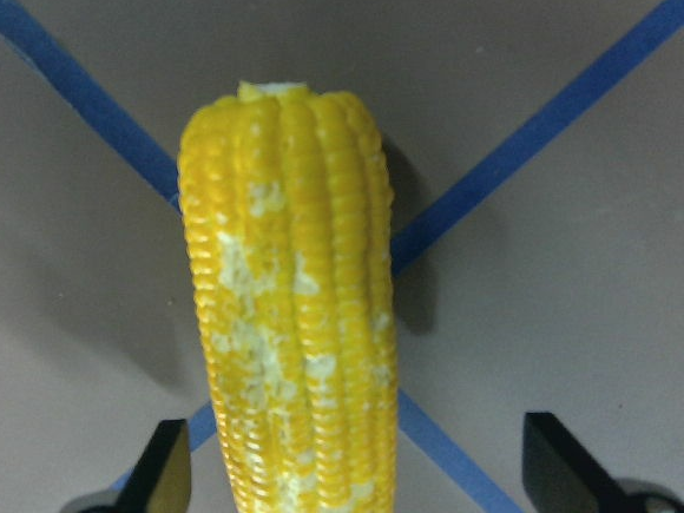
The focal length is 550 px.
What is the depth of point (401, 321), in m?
0.183
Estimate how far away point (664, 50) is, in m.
0.161
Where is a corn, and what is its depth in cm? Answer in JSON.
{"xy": [287, 193], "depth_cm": 11.6}
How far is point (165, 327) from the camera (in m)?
0.177
